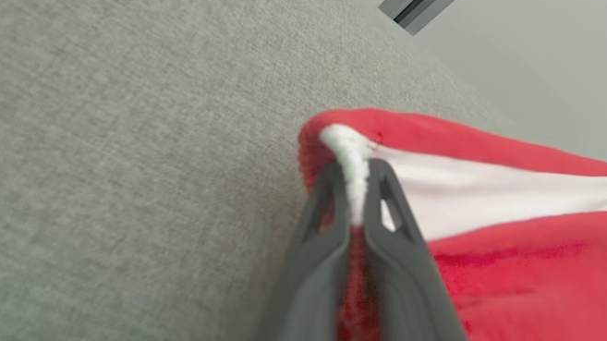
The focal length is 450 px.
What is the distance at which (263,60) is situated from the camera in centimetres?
17.0

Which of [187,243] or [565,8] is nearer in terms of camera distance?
[187,243]

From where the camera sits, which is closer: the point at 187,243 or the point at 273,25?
the point at 187,243

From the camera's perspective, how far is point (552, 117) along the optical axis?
0.670m

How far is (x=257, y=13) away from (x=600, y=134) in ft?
2.312

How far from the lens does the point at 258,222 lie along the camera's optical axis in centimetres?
13.2

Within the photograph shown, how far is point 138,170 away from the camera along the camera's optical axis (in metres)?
0.120

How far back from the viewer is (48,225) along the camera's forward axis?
10.3cm

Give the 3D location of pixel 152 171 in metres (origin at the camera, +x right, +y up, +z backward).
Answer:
(-0.038, 0.000, -0.122)

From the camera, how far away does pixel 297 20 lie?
0.653 feet

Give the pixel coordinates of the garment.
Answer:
(564, 314)

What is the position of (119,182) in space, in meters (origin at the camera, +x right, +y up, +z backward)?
(-0.043, -0.003, -0.116)

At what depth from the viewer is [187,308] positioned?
0.362ft

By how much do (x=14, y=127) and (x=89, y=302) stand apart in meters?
0.043

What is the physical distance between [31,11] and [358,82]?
0.122 metres

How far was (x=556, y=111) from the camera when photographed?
661 millimetres

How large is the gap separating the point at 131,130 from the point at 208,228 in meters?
0.032

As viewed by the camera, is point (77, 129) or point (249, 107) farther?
point (249, 107)
